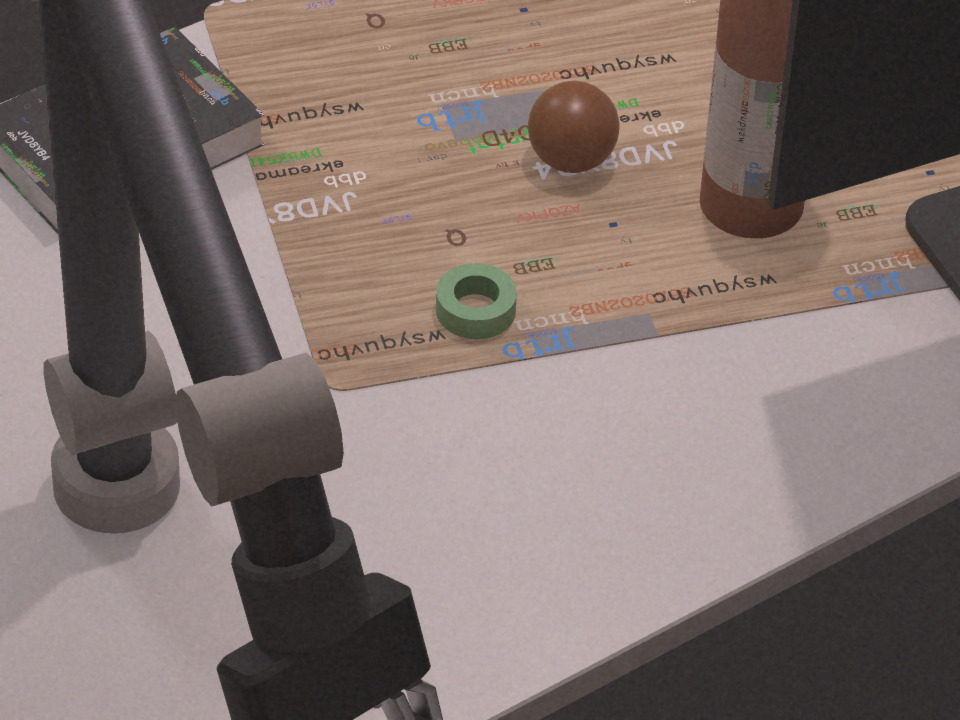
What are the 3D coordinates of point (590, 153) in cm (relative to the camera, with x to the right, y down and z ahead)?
(8.0, -14.9, 253.6)

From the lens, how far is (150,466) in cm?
231.8

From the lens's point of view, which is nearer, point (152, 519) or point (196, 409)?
point (196, 409)

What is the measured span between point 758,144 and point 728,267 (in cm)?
9.8

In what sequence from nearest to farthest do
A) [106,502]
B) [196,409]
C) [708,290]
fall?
[196,409] → [106,502] → [708,290]

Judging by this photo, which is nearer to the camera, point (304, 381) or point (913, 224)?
point (304, 381)

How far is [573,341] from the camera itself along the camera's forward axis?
8.056 feet

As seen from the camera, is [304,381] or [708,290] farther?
[708,290]

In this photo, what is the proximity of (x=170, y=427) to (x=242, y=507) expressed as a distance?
556 mm

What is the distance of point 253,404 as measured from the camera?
5.945ft

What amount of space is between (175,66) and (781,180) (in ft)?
1.67

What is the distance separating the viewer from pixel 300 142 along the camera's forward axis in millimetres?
2588

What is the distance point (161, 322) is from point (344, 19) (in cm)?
34.6

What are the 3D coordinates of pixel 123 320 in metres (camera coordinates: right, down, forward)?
(-0.223, -0.025, 2.207)

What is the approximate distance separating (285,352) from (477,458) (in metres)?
0.16

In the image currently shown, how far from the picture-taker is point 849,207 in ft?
8.39

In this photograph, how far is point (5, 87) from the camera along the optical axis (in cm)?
360.6

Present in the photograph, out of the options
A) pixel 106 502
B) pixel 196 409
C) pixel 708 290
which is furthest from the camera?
pixel 708 290

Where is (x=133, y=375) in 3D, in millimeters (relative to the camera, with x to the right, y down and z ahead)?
(-221, 10, 2246)

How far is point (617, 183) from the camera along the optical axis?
2568mm

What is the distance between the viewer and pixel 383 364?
2435 millimetres

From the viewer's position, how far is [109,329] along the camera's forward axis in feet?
7.24

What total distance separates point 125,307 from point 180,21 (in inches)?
59.91
